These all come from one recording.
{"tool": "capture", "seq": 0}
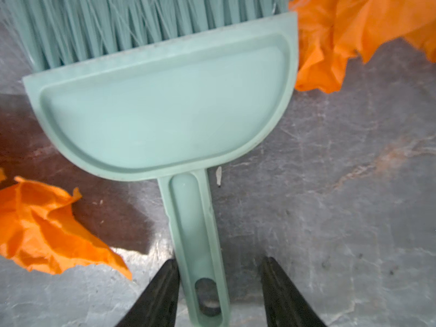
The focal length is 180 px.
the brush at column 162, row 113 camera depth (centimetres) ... 8.4
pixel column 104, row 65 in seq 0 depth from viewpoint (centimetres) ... 7.8
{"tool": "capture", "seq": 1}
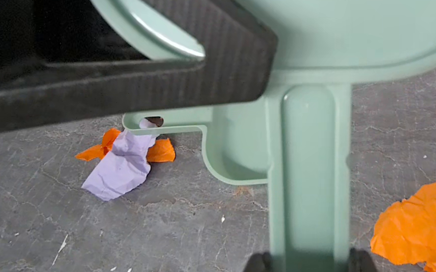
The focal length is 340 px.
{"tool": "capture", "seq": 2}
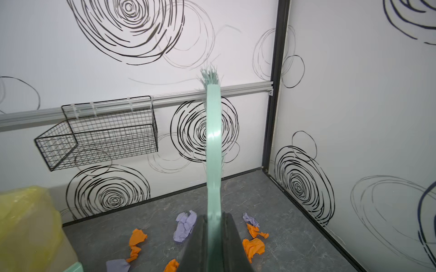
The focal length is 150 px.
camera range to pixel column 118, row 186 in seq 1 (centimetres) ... 38.3
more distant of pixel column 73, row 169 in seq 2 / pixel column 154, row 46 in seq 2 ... pixel column 73, row 169 in seq 2
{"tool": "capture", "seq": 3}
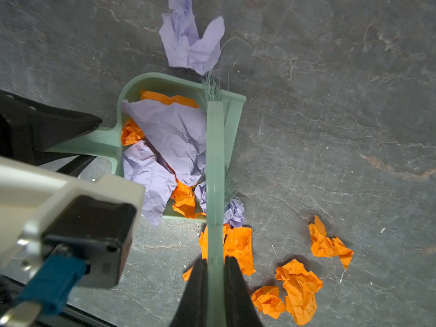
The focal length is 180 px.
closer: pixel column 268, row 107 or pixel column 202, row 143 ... pixel column 202, row 143
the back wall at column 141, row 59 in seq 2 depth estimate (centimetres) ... 51.1
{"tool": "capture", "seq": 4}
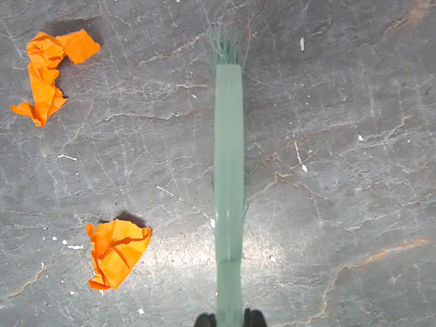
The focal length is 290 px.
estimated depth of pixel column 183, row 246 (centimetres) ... 25.0
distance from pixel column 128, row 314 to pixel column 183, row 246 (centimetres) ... 8.1
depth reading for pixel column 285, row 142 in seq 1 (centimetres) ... 8.8
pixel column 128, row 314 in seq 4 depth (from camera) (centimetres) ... 26.5
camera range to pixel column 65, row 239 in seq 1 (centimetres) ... 40.4
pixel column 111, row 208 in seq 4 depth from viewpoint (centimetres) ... 24.9
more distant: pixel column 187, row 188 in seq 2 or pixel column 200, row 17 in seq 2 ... pixel column 187, row 188 in seq 2
